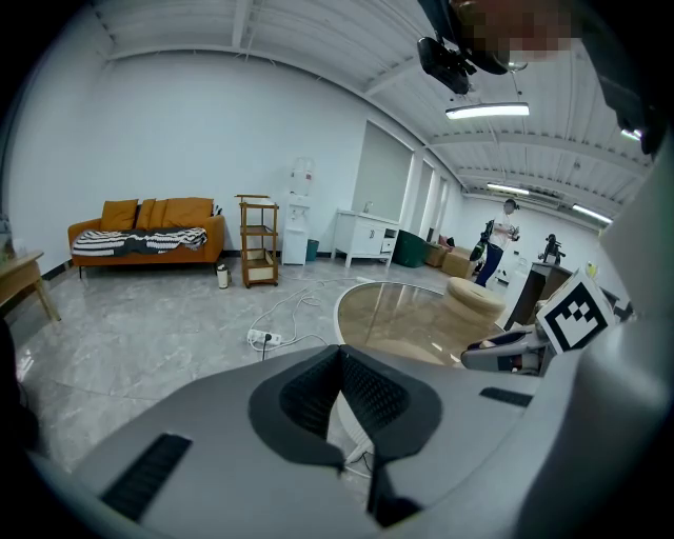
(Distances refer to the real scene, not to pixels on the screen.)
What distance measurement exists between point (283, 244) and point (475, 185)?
5961 mm

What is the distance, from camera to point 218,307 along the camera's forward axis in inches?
34.99

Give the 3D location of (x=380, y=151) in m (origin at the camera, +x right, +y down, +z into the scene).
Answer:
(0.787, -2.106, 2.435)

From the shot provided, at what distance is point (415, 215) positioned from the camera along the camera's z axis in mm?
3599

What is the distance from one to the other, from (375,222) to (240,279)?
183.6 centimetres

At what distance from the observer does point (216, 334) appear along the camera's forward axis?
27.25 inches

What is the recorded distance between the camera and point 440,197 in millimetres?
3945

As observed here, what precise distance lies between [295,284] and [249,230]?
2.080 ft

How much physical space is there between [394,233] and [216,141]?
9.123 ft

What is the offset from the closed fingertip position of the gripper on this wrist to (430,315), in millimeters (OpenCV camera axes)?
(379, 143, 483)

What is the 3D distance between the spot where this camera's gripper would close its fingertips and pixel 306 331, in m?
0.868

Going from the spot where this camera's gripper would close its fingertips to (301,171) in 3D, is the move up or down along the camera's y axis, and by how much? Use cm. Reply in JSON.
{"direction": "up", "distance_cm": 115.7}

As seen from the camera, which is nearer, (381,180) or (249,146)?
(249,146)

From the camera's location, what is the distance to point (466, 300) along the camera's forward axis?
0.422m

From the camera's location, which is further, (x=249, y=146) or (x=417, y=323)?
(x=249, y=146)

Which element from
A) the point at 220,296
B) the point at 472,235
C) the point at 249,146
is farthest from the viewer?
the point at 472,235

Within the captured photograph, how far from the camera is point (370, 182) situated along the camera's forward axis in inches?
100.86

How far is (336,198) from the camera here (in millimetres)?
2267

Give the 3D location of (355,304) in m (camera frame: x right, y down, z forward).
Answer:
(0.065, 0.129, 0.547)

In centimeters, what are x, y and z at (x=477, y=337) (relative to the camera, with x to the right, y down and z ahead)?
(44.4, 22.0, 38.2)

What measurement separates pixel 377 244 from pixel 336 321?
2.187m

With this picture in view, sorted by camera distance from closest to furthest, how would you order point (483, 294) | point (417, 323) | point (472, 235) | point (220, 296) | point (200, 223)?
point (483, 294) → point (417, 323) → point (220, 296) → point (200, 223) → point (472, 235)

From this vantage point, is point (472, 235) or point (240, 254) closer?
point (240, 254)

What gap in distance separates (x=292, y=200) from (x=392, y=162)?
2262 mm

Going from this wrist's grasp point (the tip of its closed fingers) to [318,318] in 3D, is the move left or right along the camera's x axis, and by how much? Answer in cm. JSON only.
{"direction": "left", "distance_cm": 13.0}

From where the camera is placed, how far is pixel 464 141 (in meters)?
1.999

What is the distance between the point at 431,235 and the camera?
4.307 meters
